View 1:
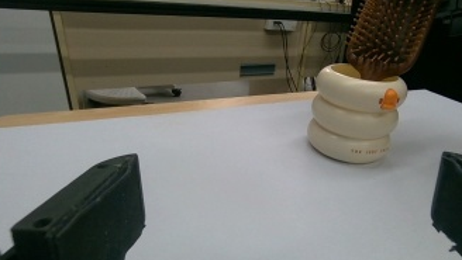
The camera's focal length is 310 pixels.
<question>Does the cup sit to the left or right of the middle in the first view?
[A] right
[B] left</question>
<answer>[A]</answer>
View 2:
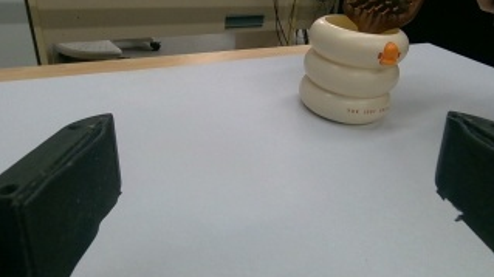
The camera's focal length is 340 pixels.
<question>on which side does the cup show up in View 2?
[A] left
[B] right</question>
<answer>[B]</answer>
